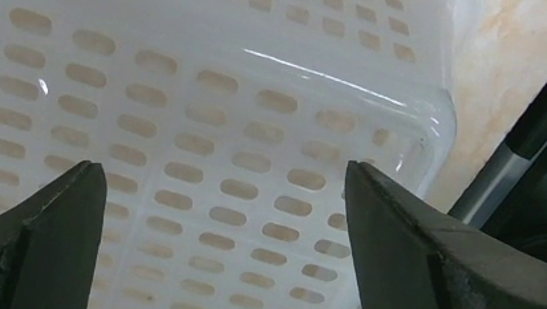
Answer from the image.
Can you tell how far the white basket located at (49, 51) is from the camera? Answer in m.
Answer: ~0.136 m
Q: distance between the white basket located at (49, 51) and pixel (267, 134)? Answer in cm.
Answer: ~5.9 cm
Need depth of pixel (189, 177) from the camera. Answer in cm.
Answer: ~15.6 cm
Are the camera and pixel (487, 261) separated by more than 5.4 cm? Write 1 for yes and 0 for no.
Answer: 1
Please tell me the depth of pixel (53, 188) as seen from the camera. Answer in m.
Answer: ~0.119 m
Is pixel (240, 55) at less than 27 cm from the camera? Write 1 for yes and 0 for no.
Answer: 1
